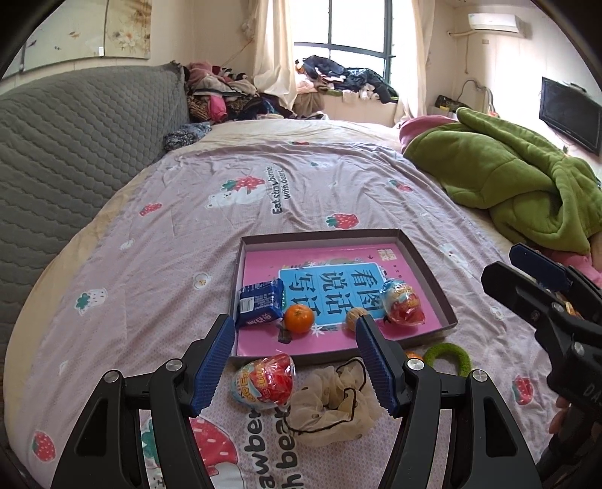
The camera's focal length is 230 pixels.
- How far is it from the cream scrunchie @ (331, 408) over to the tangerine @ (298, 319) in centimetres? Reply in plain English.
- Roughly 12.3 cm.
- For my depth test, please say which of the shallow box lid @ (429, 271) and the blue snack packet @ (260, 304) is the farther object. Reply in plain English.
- Looks like the shallow box lid.
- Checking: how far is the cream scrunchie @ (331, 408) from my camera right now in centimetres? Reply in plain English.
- 19.4 cm or so.
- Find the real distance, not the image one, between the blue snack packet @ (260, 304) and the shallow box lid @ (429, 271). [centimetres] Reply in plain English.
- Somewhere around 27.7 cm.
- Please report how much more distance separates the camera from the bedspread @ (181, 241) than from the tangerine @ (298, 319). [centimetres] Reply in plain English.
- 14.2 cm, approximately.
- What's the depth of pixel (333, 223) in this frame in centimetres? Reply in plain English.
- It's roughly 50.7 cm from the lens.
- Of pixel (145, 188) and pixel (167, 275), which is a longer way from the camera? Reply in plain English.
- Pixel (145, 188) is farther.
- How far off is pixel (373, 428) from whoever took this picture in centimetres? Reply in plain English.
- It's about 20.1 cm away.
